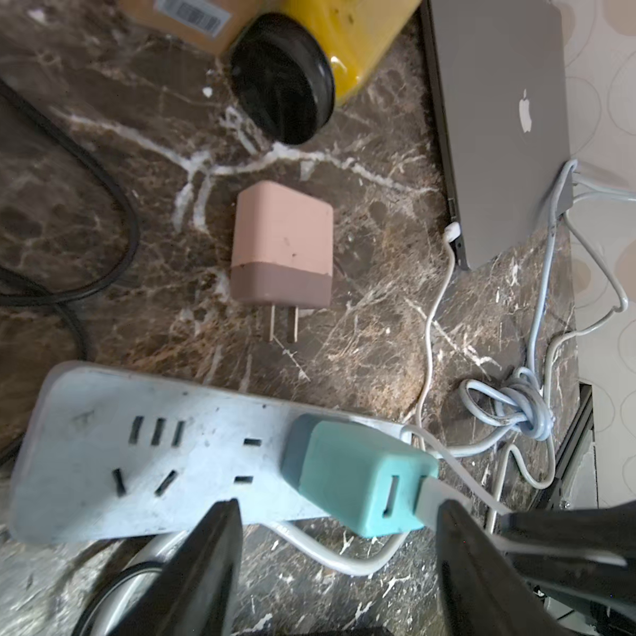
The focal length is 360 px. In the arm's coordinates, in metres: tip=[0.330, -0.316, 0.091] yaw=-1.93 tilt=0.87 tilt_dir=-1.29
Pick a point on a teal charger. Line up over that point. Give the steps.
Teal charger: pixel (355, 471)
Where the gripper would land: (243, 465)
Gap right in the picture ≈ 0.019 m
Gap up in the picture ≈ 0.003 m
Picture right, in the arm's axes = (cos(yaw), sin(yaw)) = (cos(-1.93), sin(-1.93)) = (-0.352, -0.936)
Picture up, in the arm's axes = (-sin(yaw), cos(yaw)) = (0.936, -0.352)
Move = gap right × picture right + gap up × picture up = 0.019 × (-0.352, -0.936) + 0.003 × (0.936, -0.352) = (-0.004, -0.019) m
Target = tip + move = (0.330, -0.316) + (-0.004, -0.019) = (0.326, -0.335) m
Distance to move = √((-0.004)² + (-0.019)²) = 0.019 m
Lined up before moving (within 0.02 m)? 0.019 < 0.02, so yes
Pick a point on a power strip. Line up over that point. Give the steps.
Power strip: pixel (140, 447)
Where the gripper would land: (243, 465)
Gap right in the picture ≈ -0.034 m
Gap up in the picture ≈ 0.014 m
Picture right, in the arm's axes = (cos(yaw), sin(yaw)) = (cos(-1.93), sin(-1.93)) = (-0.352, -0.936)
Picture up, in the arm's axes = (-sin(yaw), cos(yaw)) = (0.936, -0.352)
Move = gap right × picture right + gap up × picture up = -0.034 × (-0.352, -0.936) + 0.014 × (0.936, -0.352) = (0.025, 0.027) m
Target = tip + move = (0.330, -0.316) + (0.025, 0.027) = (0.355, -0.289) m
Distance to move = √(0.025² + 0.027²) = 0.037 m
Lined up before moving (within 0.02 m)? 0.037 ≥ 0.02, so no
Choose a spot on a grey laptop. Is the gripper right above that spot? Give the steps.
Grey laptop: pixel (493, 43)
Where the gripper would land: (243, 465)
Gap right in the picture ≈ 0.244 m
Gap up in the picture ≈ 0.270 m
Picture right, in the arm's axes = (cos(yaw), sin(yaw)) = (cos(-1.93), sin(-1.93)) = (-0.352, -0.936)
Picture up, in the arm's axes = (-sin(yaw), cos(yaw)) = (0.936, -0.352)
Move = gap right × picture right + gap up × picture up = 0.244 × (-0.352, -0.936) + 0.270 × (0.936, -0.352) = (0.167, -0.323) m
Target = tip + move = (0.330, -0.316) + (0.167, -0.323) = (0.497, -0.639) m
Distance to move = √(0.167² + (-0.323)²) = 0.364 m
Lined up (within 0.02 m)? 0.364 ≥ 0.02, so no
